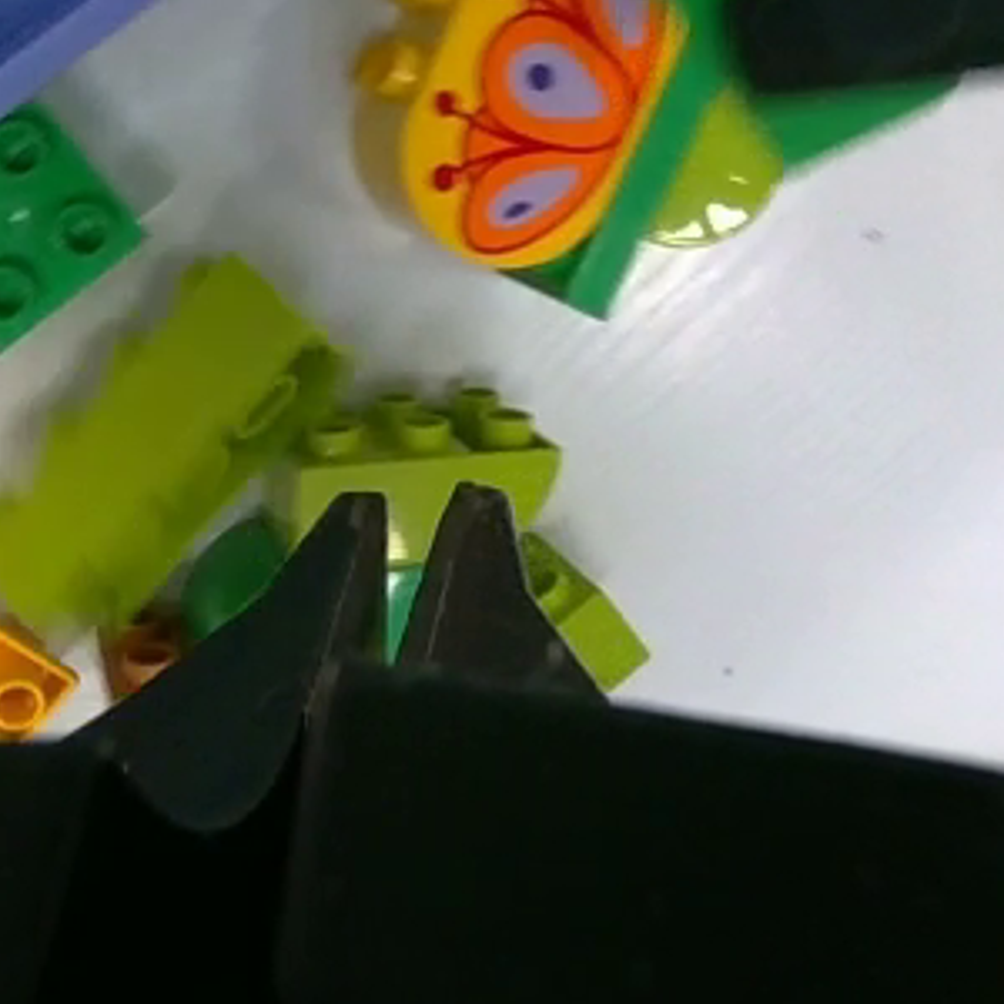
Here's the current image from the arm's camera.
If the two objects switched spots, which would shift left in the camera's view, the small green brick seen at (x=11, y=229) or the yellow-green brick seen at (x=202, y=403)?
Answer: the yellow-green brick
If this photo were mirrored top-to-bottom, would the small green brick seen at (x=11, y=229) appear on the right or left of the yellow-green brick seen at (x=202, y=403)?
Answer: left
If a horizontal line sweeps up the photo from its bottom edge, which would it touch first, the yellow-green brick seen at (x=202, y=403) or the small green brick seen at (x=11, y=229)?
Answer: the yellow-green brick
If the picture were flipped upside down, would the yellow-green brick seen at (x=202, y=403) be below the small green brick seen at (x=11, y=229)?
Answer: no
